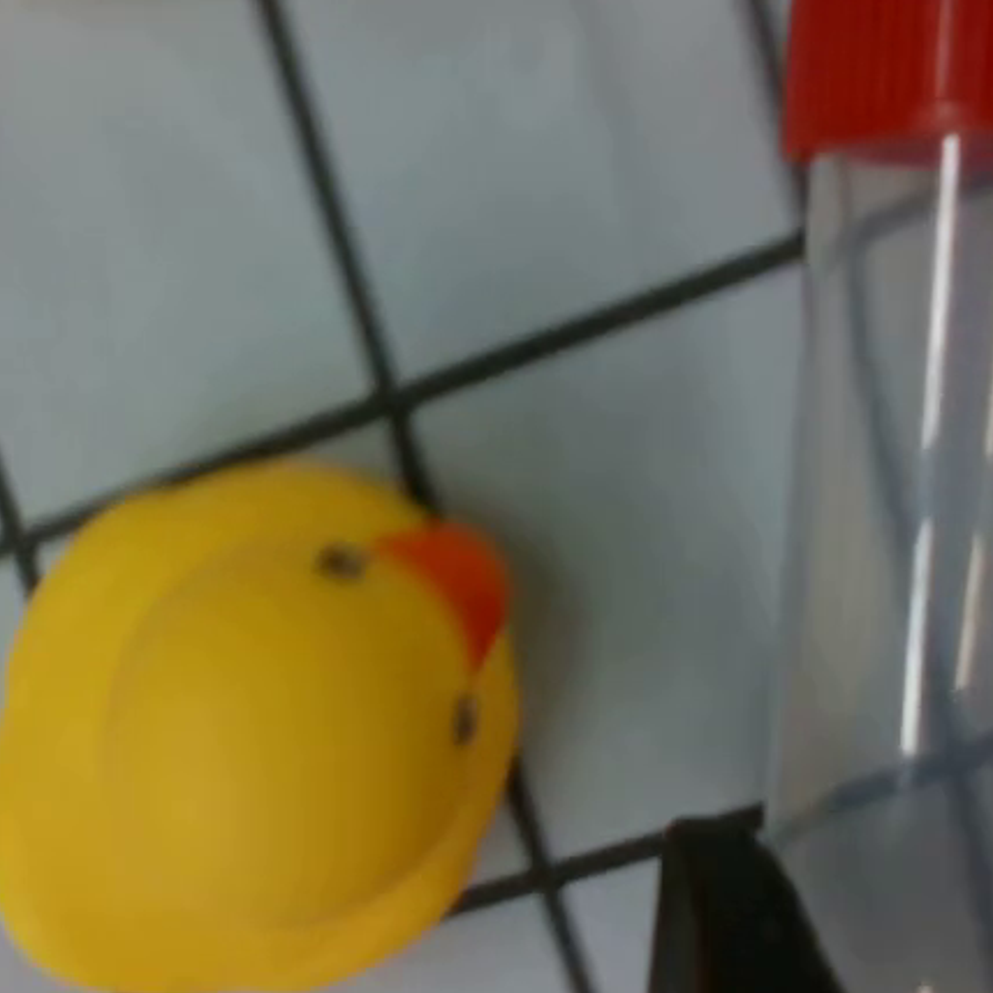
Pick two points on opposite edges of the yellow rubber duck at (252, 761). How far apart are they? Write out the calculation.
Actual span ≈ 4.8 cm
Endpoints: (252, 466), (252, 991)
Span in pixels = 991 - 466 = 525 px
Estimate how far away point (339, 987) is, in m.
0.15
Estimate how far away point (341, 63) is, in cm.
13.6
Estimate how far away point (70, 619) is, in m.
0.13
